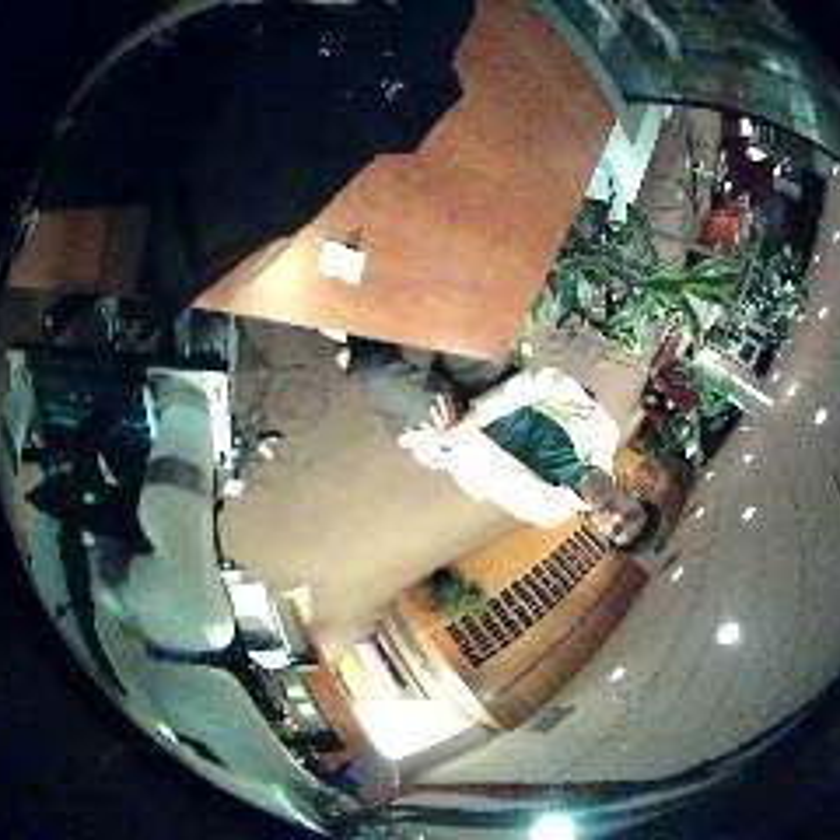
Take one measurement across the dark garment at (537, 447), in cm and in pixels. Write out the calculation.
Real span ≈ 17.5 cm
Edge pixels: (524, 465), (556, 423)
Apparent span = sqrt((556 - 524)^2 + (465 - 423)^2) = 53 px
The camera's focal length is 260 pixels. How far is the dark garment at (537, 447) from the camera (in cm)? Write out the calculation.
Distance from the camera = focal length * real span / apparent span = 260 * 17.5 / 53 = 85.8 cm
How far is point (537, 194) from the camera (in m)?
0.371
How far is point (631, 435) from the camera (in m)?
6.376
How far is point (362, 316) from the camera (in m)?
0.328
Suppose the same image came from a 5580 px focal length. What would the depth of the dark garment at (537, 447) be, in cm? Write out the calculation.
Distance from the camera = focal length * real span / apparent span = 5580 * 17.5 / 53 = 1842.5 cm
